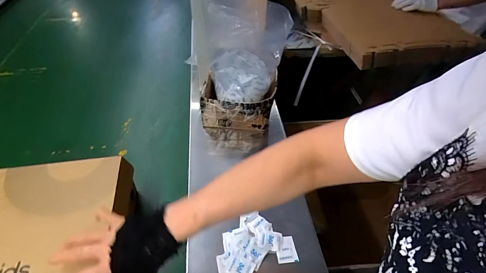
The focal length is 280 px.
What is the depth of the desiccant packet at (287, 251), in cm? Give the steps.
Endpoints: (283, 236), (289, 263)
True size ≈ 4.8 cm
Size in pixels = √((289 − 283)² + (263 − 236)²) = 28 px
Depth = focal length × true size / size in pixels = 280 × 4.8 / 28 = 48.0 cm
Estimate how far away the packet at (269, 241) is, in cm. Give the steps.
Endpoints: (257, 237), (282, 237)
True size ≈ 4.5 cm
Size in pixels = 282 − 257 = 25 px
Depth = focal length × true size / size in pixels = 280 × 4.5 / 25 = 50.4 cm
